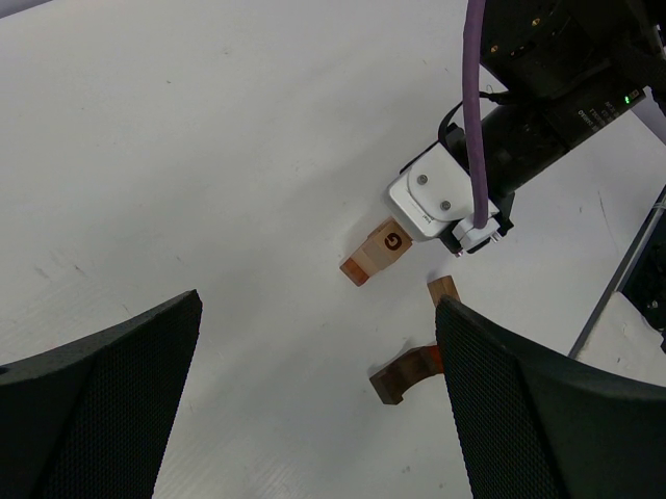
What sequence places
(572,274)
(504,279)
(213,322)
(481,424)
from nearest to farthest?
(481,424) < (213,322) < (504,279) < (572,274)

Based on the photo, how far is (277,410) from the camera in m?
0.376

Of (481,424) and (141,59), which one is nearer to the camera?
(481,424)

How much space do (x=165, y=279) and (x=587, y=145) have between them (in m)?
0.640

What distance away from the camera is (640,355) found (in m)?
0.524

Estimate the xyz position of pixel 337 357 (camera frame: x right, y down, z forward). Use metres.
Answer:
(0.006, 0.105, 0.408)

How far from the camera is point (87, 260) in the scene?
0.367m

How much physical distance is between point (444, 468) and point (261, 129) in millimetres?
411

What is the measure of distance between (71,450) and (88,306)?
324mm

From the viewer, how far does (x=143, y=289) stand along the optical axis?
1.227 feet

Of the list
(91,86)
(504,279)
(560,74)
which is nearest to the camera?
(560,74)

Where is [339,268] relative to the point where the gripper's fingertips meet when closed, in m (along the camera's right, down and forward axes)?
(0.015, 0.000, 0.290)

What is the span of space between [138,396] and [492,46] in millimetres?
228

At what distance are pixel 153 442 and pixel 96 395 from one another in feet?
0.117

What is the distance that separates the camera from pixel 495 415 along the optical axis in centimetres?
9.3

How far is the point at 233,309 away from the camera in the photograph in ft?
1.288

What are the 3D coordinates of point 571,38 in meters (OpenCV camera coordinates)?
(0.127, -0.112, 0.212)

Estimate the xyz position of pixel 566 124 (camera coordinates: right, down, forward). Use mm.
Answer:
(148, -80, 253)

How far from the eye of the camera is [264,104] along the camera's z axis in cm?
47.6

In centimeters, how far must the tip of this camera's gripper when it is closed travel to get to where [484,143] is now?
19.5

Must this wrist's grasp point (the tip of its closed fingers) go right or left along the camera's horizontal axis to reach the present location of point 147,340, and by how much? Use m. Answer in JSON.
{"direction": "left", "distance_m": 0.043}

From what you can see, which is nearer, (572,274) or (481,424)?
(481,424)

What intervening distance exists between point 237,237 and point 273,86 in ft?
0.653

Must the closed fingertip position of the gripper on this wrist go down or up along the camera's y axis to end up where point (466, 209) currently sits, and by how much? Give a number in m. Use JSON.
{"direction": "up", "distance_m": 0.042}

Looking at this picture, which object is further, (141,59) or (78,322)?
(141,59)

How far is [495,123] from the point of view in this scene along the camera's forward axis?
0.276 m

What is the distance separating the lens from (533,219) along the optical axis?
1.791 ft
